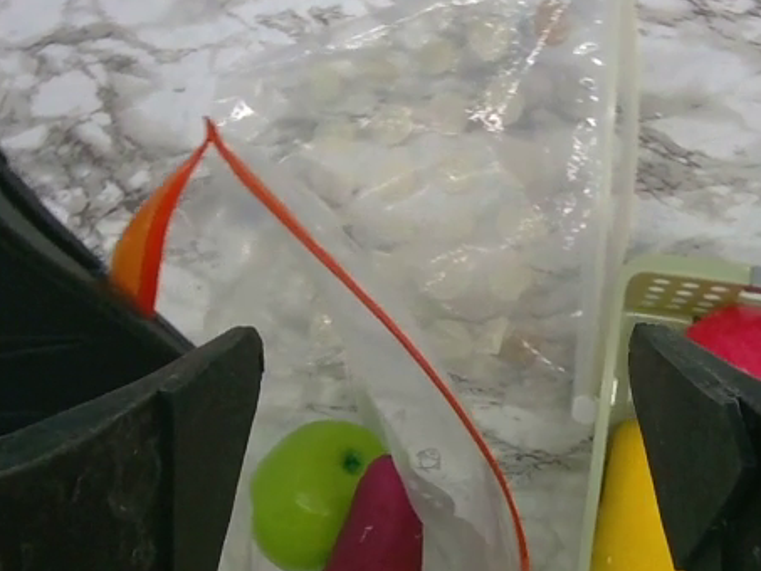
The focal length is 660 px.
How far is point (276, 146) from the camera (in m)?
0.464
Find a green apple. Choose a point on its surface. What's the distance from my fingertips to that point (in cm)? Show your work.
Where the fingertips would meet: at (444, 338), depth ≈ 14.9 cm
Green apple: at (306, 481), depth ≈ 33.5 cm
Forward = object depth - fingertip depth = 33.5 - 14.9 = 18.6 cm
Right of the fingertips ≈ -7.9 cm
Down from the fingertips ≈ 9.6 cm
Straight-line distance = √(forward² + right² + down²) = √(18.6² + (-7.9)² + 9.6²) = 22.4 cm
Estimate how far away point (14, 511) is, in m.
0.067
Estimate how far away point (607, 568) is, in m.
0.331
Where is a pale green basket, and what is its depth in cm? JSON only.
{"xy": [671, 291], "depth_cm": 35.4}
